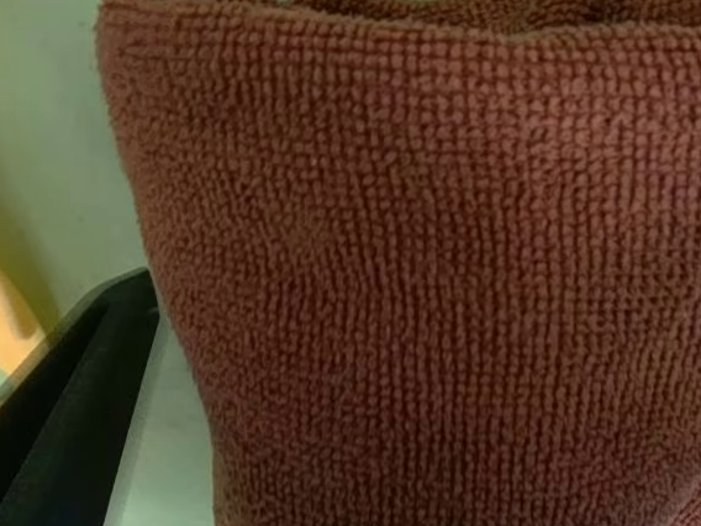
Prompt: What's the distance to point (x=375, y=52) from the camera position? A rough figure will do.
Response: 7 cm

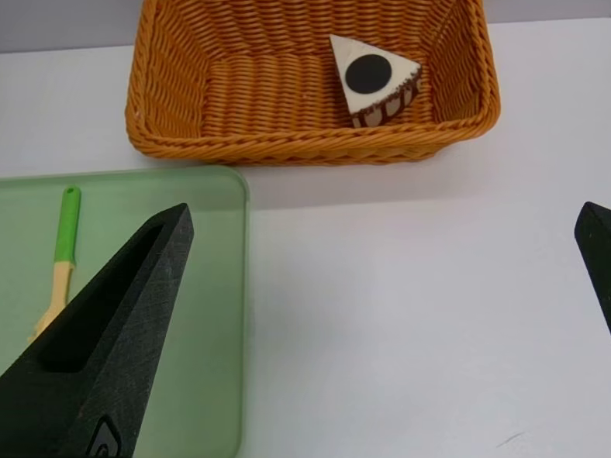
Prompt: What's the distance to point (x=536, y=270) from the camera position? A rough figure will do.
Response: 42 cm

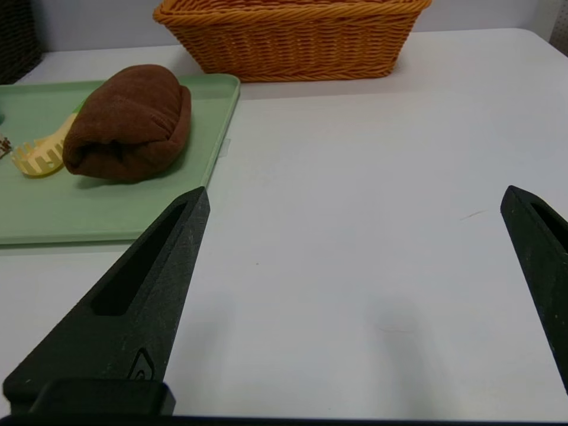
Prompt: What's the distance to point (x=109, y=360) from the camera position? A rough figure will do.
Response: 7 cm

